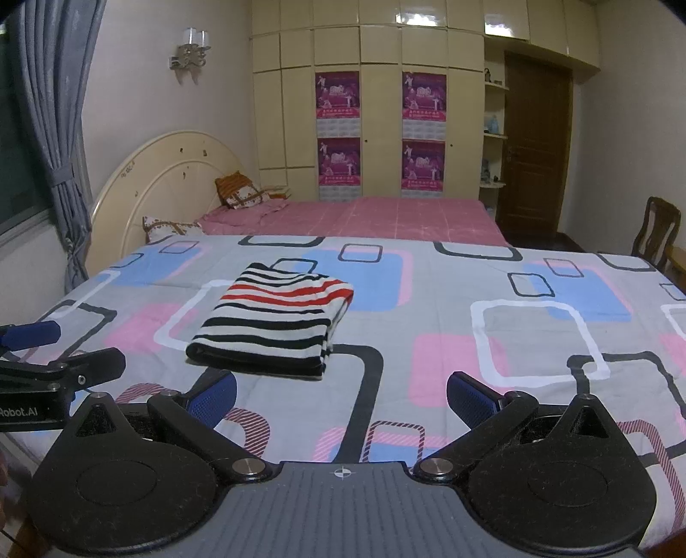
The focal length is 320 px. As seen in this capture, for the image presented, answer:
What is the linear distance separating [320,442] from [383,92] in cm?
274.6

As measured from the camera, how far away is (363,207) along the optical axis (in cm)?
201.5

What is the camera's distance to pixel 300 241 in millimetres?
877

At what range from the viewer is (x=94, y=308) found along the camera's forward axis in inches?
22.80

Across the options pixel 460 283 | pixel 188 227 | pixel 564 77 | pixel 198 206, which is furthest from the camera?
pixel 564 77

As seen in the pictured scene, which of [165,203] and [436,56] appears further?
[436,56]

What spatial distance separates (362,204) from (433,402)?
1846mm

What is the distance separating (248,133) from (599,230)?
3392mm

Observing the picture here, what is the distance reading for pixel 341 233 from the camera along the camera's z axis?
159.3 centimetres

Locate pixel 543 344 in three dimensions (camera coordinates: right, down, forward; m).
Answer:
(0.340, 0.081, 0.463)

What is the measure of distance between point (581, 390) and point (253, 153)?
9.524 ft

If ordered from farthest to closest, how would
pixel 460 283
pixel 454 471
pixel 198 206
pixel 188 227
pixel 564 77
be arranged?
pixel 564 77 > pixel 198 206 > pixel 188 227 > pixel 460 283 > pixel 454 471

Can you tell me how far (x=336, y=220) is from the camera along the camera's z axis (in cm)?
185.6

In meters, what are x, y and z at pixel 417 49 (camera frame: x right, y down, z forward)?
(0.623, -2.066, 2.035)

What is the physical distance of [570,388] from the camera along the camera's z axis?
14.59 inches

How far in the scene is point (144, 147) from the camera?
1281 millimetres

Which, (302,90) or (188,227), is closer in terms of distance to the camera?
(188,227)

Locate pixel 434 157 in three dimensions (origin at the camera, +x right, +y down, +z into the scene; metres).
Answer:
(0.803, -1.214, 2.532)

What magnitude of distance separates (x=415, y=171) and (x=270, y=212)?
1.339m

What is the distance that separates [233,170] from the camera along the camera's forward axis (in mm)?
2265

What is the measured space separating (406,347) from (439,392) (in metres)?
0.105

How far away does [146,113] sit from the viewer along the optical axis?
128.9 cm
